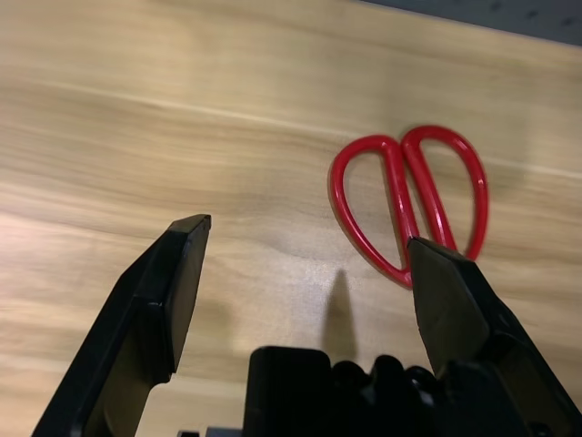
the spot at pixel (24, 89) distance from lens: 194 mm.
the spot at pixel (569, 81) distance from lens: 208 mm.
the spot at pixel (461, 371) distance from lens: 65 mm.
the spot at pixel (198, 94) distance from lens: 199 mm.
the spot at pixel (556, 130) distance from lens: 199 mm.
